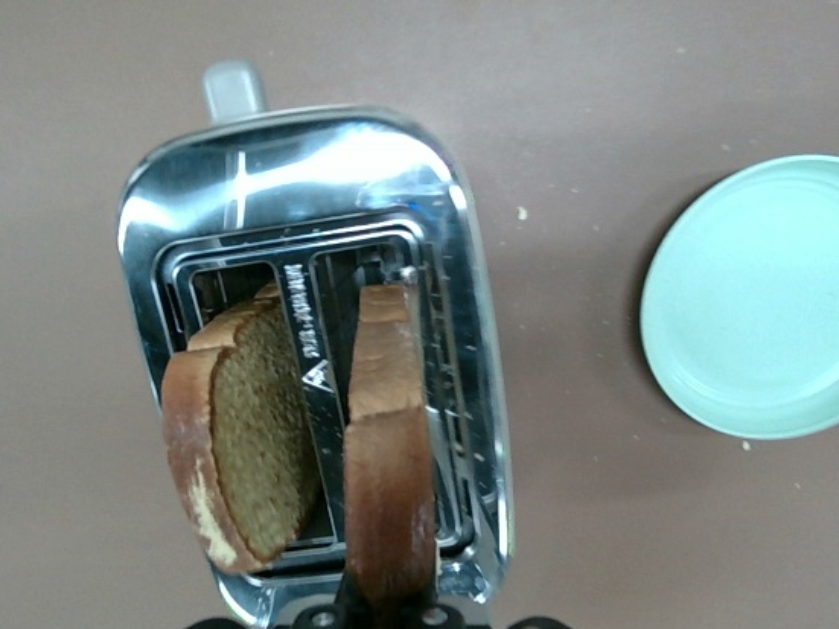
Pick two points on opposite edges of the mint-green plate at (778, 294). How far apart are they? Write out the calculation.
Real size ≈ 19.8 cm
Edge pixels: (776, 160), (776, 437)
Apparent size = 437 - 160 = 277 px
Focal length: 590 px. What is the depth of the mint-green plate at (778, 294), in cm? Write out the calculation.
Depth = focal length * real size / apparent size = 590 * 19.8 / 277 = 42.2 cm
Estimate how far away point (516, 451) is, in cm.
46.2
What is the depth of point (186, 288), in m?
0.245
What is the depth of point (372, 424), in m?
0.134
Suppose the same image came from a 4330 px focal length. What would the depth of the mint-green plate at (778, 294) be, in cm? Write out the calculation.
Depth = focal length * real size / apparent size = 4330 * 19.8 / 277 = 309.5 cm
